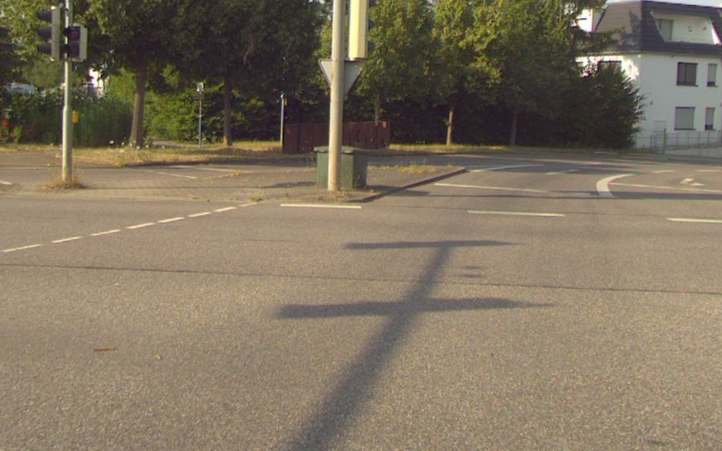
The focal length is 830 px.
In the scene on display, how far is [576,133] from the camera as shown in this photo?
50.9 metres

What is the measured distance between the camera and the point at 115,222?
10.3 meters

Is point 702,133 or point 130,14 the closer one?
point 130,14

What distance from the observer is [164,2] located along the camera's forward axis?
826 inches

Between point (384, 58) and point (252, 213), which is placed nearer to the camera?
point (252, 213)

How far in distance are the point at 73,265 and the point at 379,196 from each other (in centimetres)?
738

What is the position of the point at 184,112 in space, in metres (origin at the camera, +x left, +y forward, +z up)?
(8.36, 38.55, 5.11)

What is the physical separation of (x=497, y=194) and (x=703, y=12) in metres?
52.3

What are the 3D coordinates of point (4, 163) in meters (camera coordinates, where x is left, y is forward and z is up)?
(8.65, 19.31, 1.39)

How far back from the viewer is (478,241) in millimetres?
9963

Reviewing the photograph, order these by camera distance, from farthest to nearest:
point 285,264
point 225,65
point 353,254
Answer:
point 225,65 → point 353,254 → point 285,264

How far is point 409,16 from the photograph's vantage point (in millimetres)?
34601

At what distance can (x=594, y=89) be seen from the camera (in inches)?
1876

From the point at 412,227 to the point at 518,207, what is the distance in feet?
10.4

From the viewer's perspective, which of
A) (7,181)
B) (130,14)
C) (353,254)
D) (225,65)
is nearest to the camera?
(353,254)

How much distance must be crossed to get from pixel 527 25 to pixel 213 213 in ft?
112

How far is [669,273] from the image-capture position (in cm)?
847

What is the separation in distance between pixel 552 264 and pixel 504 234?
1926 millimetres

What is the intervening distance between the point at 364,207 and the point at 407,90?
921 inches

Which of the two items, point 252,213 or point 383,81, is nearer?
point 252,213

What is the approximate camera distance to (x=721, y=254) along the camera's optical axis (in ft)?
32.2

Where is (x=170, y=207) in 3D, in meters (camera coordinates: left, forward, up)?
(2.79, 12.05, 0.24)

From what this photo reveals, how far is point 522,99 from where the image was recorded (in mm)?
43185
